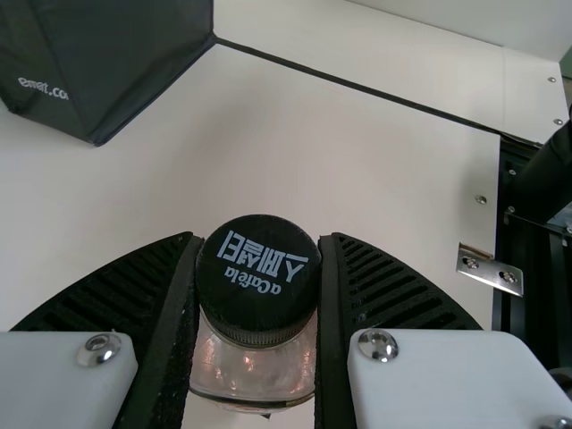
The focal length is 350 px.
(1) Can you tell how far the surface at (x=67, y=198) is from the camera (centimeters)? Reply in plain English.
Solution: The distance between the lens and the surface at (x=67, y=198) is 36.2 cm.
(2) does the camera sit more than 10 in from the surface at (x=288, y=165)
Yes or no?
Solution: Yes.
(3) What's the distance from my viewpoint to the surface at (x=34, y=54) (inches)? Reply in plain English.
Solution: From the viewpoint of this photo, the surface at (x=34, y=54) is 13.2 in away.
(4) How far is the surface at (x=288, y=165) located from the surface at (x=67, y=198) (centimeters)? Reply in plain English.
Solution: The surface at (x=288, y=165) and the surface at (x=67, y=198) sit about 24.4 cm from each other.
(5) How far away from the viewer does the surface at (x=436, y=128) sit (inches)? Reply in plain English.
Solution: From the viewpoint of this photo, the surface at (x=436, y=128) is 19.7 in away.
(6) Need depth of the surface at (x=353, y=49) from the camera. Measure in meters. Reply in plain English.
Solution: Measured from the camera, the surface at (x=353, y=49) is 0.609 m away.
